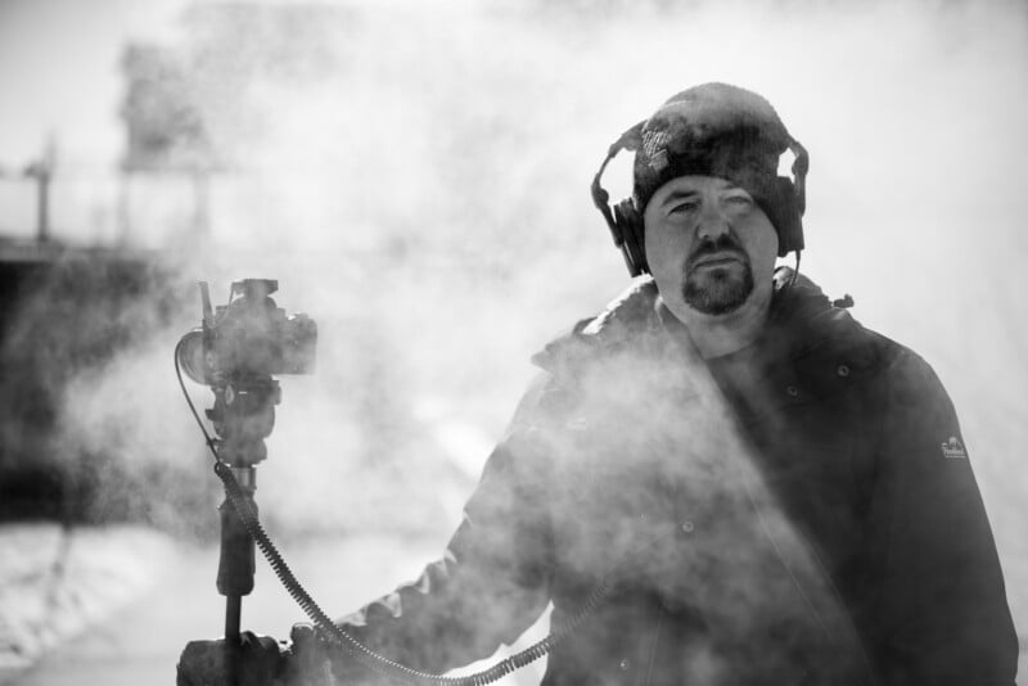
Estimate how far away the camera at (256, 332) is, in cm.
238.9
